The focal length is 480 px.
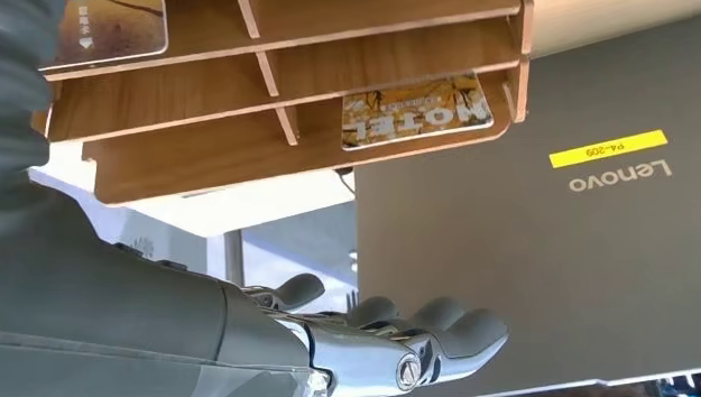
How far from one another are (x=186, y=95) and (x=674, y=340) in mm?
251

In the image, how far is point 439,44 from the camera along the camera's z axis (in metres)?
0.187

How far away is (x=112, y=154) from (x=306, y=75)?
98 mm

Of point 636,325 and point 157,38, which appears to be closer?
point 157,38

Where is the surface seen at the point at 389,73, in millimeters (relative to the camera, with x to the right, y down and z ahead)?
(15, -48, 185)

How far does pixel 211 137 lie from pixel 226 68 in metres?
0.033

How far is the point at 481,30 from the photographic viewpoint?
0.612 feet

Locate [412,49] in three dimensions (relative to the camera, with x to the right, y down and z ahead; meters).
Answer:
(0.025, -0.059, 0.188)

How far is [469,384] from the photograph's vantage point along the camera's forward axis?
0.823 ft

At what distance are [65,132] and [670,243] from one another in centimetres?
29.8

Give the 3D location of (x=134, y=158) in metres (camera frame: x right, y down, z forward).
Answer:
(-0.095, -0.018, 0.218)

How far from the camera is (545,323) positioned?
25.4 cm

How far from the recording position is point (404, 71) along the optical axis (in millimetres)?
185

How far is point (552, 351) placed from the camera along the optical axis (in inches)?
9.65

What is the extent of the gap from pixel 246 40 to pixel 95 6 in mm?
47

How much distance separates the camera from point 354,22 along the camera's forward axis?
171 mm

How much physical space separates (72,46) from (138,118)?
0.043 m

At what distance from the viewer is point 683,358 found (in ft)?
0.728

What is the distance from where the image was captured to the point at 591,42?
1.160 ft

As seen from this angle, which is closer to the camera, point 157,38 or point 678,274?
point 157,38
